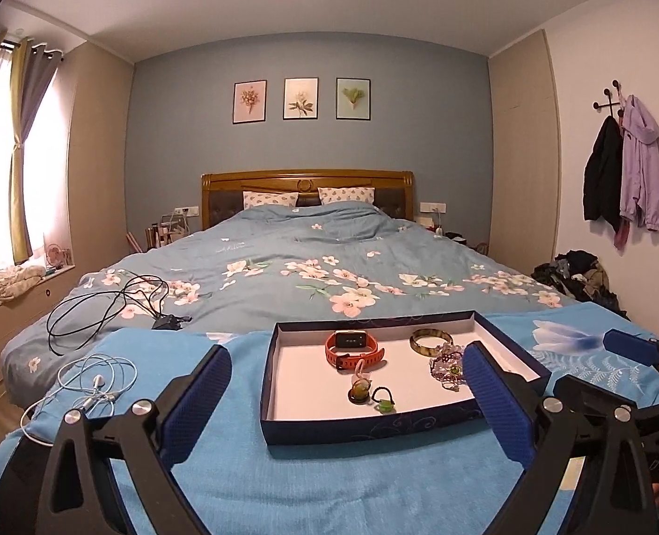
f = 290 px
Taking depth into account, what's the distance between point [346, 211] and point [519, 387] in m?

Roughly 1.99 m.

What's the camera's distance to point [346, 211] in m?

Roughly 2.01 m.

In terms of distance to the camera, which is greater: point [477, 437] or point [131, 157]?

Point [131, 157].

